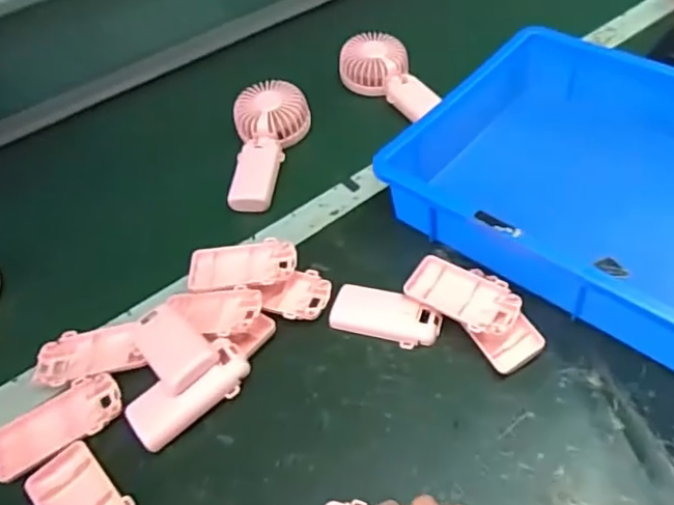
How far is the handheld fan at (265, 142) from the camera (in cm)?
67.6
